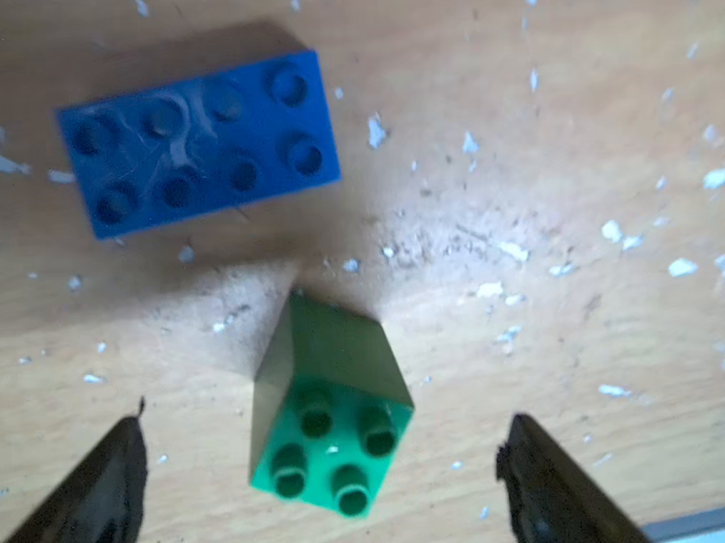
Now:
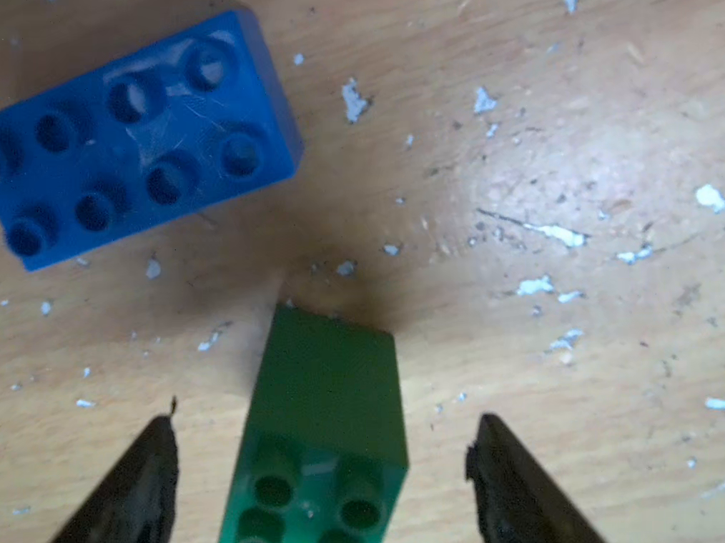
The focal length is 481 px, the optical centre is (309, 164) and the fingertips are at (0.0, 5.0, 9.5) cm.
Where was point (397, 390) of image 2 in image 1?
[394, 360]
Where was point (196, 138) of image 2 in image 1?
[272, 140]
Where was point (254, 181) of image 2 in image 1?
[314, 180]
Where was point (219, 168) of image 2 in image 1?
[288, 166]
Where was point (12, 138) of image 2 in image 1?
[115, 121]
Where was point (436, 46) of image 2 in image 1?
[441, 99]
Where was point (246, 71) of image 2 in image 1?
[318, 95]
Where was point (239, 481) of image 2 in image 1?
[284, 416]
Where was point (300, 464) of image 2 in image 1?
[335, 402]
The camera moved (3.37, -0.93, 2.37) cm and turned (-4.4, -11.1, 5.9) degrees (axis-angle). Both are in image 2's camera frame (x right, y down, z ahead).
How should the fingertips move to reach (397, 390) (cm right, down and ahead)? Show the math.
In image 1: (394, 360)
Lens distortion: small
With the camera's turn undone = (394, 360) rotated by (4.4, 11.1, -5.9) degrees = (510, 313)
Shift in x = 510 − 397 = 113 px
Pixels from centre = 510 − 309 = 201 px
Depth = (focal length × move right − pixels from centre × move ahead) ÷ shift = (481 × 3.37 − 201 × 2.37) ÷ 113 = (1620.97 − 476.37) ÷ 113 = 1144.6 ÷ 113 = 10.1 cm
Right of the camera ≈ 1.8 cm
Down from the camera ≈ 4.4 cm
Offset = (right, down, depth) − fingertips = (1.8, 4.4, 10.1) − (0.0, 5.0, 9.5) = (1.8, -0.6, 0.6) cm
Is that point where the fingertips would close? maybe
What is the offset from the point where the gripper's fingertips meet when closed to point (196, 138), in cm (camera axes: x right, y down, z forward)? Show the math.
In image 1: (272, 140)
Lens distortion: small
With the camera's turn undone = (272, 140) rotated by (4.4, 11.1, -5.9) degrees = (361, 102)
Shift in x = 361 − 196 = 165 px
Pixels from centre = 361 − 309 = 52 px
Depth = (focal length × move right − pixels from centre × move ahead) ÷ shift = (481 × 3.37 − 52 × 2.37) ÷ 165 = (1620.97 − 123.24) ÷ 165 = 1497.73 ÷ 165 = 9.1 cm
Right of the camera = (x − centre x) × depth ÷ focal length = (196 − 309) × 9.1 ÷ 481 = -2.1 cm
Down from the camera = (y − centre y) × depth ÷ focal length = (138 − 164) × 9.1 ÷ 481 = -0.5 cm
Offset = (right, down, depth) − fingertips = (-2.1, -0.5, 9.1) − (0.0, 5.0, 9.5) = (-2.1, -5.5, -0.4) cm
Is that point where the fingertips would close? no
